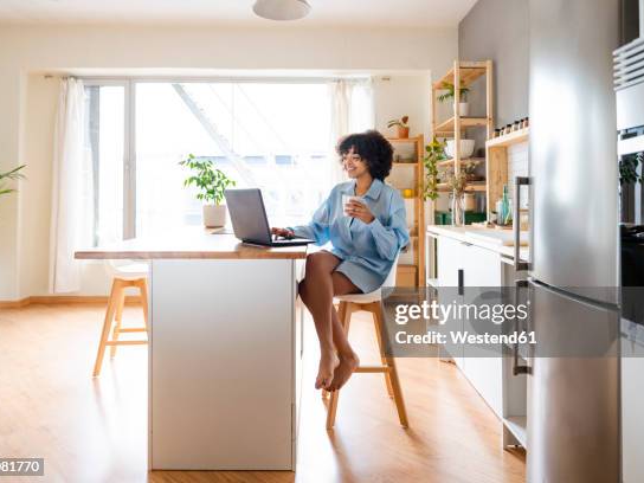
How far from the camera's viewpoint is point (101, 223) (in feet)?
17.0

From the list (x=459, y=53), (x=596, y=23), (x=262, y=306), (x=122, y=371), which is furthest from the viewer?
(x=459, y=53)

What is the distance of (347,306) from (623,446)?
4.20 feet

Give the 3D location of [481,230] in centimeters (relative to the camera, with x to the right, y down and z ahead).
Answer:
(89, -6, 276)

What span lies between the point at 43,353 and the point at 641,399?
3452mm

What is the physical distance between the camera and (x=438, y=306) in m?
3.21

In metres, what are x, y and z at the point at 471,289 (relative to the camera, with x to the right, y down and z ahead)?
(0.74, 0.24, 2.43)

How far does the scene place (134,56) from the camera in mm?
4732

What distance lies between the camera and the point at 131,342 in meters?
2.83

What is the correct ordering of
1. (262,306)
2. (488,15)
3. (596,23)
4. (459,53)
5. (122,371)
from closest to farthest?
(596,23) < (262,306) < (122,371) < (488,15) < (459,53)

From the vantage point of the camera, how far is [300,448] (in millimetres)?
2003

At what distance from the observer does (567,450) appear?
1335 millimetres

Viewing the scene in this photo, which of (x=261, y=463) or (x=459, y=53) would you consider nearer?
(x=261, y=463)

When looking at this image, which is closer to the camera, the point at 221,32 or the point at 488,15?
the point at 488,15

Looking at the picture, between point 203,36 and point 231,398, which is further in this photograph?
point 203,36

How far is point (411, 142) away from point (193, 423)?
392 centimetres

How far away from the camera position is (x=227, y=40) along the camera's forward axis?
188 inches

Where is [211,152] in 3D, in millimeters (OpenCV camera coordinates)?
(-1189, -960, 5255)

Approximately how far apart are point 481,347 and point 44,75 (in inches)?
197

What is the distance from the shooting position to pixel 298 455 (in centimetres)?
194

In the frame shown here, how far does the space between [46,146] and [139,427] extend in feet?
13.0

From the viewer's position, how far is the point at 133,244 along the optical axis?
6.17 feet

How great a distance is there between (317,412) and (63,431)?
1135 mm
